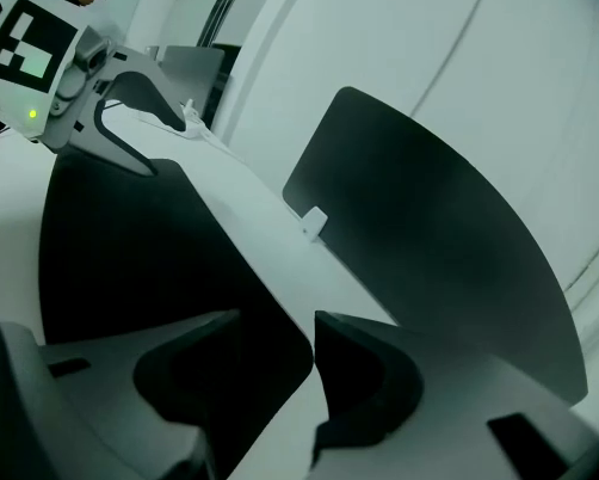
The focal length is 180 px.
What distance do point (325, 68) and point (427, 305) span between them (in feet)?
1.71

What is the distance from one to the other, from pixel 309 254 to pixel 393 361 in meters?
0.26

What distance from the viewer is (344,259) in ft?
1.05

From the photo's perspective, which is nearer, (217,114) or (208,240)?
(208,240)

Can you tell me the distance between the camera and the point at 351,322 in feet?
0.26

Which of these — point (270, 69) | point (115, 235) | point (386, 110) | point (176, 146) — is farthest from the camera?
point (270, 69)

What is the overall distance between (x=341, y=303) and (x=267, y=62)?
0.64 m

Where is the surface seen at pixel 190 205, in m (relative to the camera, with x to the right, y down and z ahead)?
(-0.157, -0.048, 0.229)

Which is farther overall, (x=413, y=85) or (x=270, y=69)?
(x=270, y=69)

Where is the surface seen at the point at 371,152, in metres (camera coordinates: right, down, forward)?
(0.107, -0.124, 0.239)

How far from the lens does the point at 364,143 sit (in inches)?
9.49

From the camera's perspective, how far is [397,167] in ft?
0.74

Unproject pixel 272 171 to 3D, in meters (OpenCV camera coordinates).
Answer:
(-0.073, -0.193, 0.481)

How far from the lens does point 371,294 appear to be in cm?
32.9

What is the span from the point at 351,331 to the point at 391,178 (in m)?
0.23

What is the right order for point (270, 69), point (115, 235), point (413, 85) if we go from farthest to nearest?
1. point (270, 69)
2. point (413, 85)
3. point (115, 235)

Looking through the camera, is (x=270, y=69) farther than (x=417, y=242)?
Yes

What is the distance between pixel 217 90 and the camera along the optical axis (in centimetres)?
44.1

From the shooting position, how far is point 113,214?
0.15 m

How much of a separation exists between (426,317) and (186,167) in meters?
0.50

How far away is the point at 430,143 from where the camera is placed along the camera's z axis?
19.3cm

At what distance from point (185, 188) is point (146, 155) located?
0.437 feet

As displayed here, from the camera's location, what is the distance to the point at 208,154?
367 millimetres
